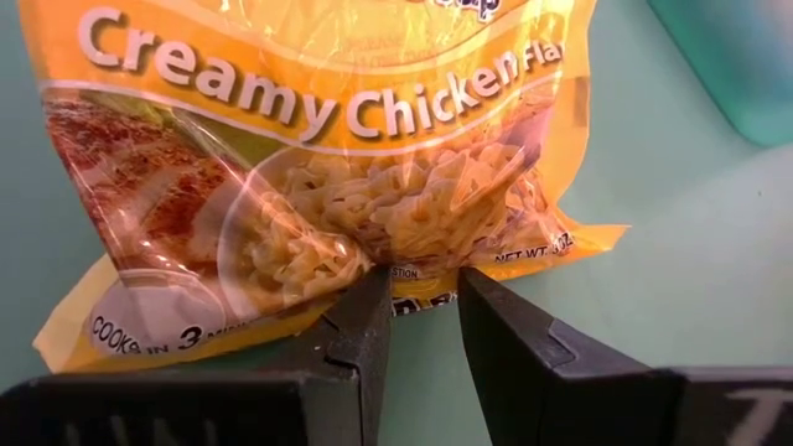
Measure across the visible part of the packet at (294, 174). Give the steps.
Actual span ~ 12.1 cm
Endpoints: (76, 184), (580, 162)
Span in pixels = sqrt((580 - 76)**2 + (184 - 162)**2) = 504 px
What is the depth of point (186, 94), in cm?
8.0
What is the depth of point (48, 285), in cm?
8.7
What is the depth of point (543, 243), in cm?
10.7
